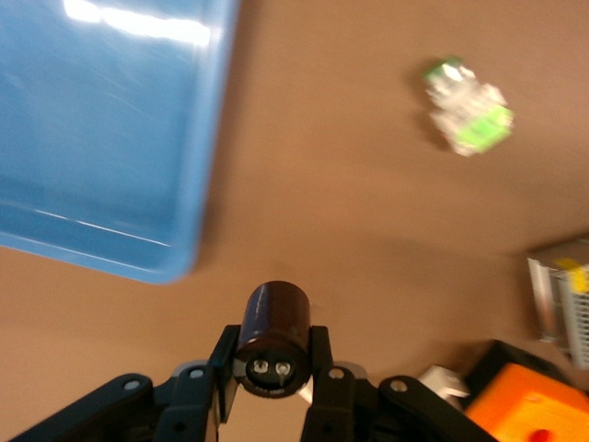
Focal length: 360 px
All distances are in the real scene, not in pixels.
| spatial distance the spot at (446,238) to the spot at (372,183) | 80 millimeters. |
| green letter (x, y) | Green letter not found. |
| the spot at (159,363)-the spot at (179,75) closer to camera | The spot at (179,75). |
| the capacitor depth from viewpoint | 127 millimeters. |
